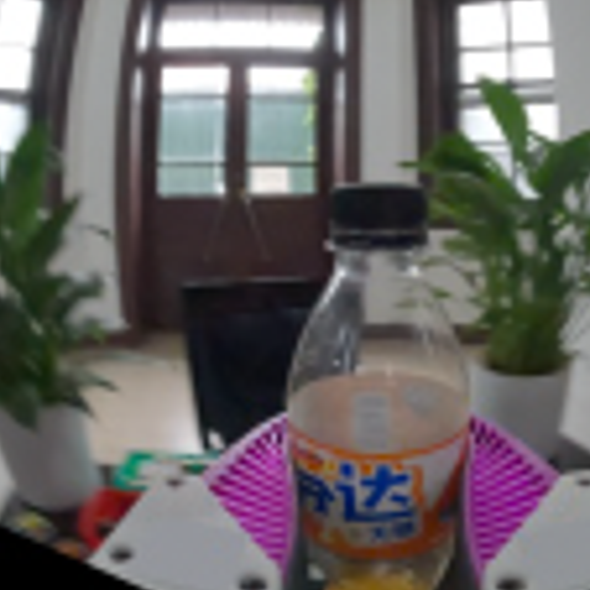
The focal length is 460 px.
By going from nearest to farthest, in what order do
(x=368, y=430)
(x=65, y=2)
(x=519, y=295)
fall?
1. (x=368, y=430)
2. (x=519, y=295)
3. (x=65, y=2)

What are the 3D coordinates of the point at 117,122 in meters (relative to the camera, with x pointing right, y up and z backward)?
(-1.409, 1.245, -3.134)

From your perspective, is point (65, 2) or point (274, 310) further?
point (65, 2)

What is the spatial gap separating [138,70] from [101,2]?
2.316 ft

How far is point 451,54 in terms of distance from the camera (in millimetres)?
3138

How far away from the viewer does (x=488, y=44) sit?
2985 mm

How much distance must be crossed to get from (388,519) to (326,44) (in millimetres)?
3880

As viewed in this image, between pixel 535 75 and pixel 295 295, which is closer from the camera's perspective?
pixel 295 295

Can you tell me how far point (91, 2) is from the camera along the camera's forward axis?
285.0cm

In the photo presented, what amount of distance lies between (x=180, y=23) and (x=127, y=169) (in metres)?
1.348

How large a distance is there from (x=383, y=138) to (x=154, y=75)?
1.982 metres

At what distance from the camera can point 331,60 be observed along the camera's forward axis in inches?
131.13

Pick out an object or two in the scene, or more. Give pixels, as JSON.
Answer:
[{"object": "clear plastic bottle", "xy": [378, 430]}]

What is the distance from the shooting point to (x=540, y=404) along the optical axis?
0.547 metres

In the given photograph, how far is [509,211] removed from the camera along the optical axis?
1.809ft

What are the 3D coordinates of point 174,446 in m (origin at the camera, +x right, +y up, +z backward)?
(-0.566, -0.701, -1.967)

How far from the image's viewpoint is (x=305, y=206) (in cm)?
370.5

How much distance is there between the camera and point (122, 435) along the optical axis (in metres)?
2.041
